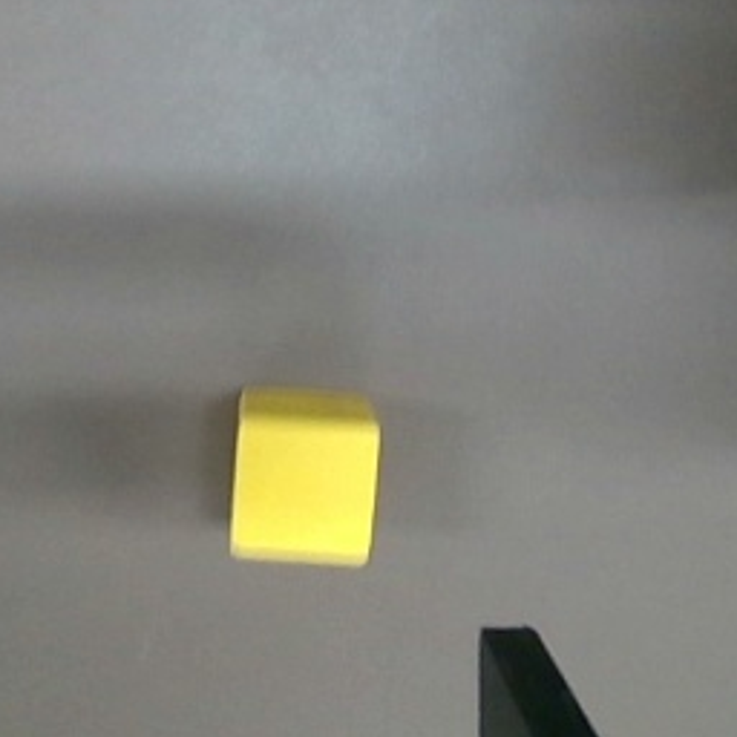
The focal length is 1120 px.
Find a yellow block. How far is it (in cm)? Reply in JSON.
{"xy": [306, 479], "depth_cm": 39.2}
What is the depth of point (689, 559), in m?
0.439
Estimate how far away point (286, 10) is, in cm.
42.5
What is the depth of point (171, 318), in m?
0.437
